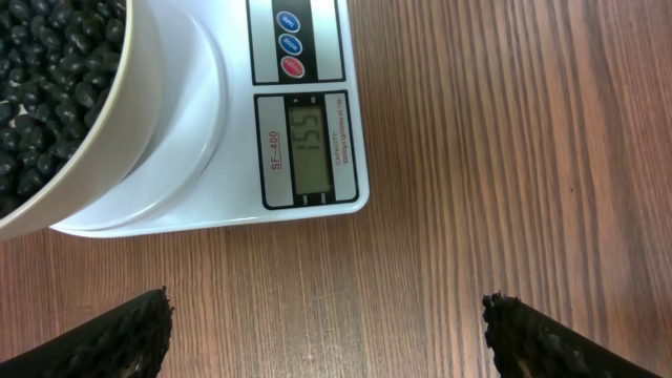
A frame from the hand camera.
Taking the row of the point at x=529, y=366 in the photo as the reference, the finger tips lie above it.
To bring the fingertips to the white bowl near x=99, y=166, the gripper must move 88 mm to the left, 25 mm up and 46 mm forward.
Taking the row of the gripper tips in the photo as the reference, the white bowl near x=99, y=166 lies above it.
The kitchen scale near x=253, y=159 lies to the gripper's left.
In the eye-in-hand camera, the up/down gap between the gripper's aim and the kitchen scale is 2 mm up.
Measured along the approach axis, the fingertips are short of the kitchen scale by 112 mm.
